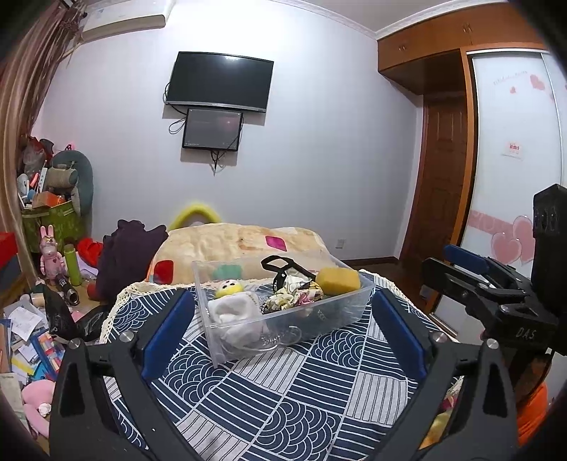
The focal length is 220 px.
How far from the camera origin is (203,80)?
1172mm

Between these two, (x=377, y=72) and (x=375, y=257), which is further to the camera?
(x=375, y=257)

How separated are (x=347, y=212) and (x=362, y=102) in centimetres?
105.7

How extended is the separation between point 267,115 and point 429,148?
1.716m

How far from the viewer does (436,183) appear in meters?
1.783

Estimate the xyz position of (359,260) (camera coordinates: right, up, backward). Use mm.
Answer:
(792, -323, -2190)

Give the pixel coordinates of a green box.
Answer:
[53, 220]

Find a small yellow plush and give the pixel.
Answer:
(229, 288)

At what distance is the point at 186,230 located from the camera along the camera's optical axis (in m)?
0.838

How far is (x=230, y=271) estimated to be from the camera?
0.363 m

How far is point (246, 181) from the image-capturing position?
1.572m

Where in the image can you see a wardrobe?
[503,159]

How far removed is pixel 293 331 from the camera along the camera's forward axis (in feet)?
0.863

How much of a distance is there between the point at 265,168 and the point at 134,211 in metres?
1.058

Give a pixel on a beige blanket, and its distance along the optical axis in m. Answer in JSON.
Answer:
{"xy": [245, 244], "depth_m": 0.805}

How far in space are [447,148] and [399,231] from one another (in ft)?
3.613

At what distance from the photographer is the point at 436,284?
0.113 metres

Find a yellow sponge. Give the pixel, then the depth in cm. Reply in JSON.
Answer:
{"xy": [338, 280], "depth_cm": 29.5}

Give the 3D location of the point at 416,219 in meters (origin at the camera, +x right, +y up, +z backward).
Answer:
(1.443, 0.107, -2.067)

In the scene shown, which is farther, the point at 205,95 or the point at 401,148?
the point at 401,148

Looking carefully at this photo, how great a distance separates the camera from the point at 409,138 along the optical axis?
195.4cm

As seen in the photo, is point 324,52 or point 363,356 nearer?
point 363,356

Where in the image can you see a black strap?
(280,266)
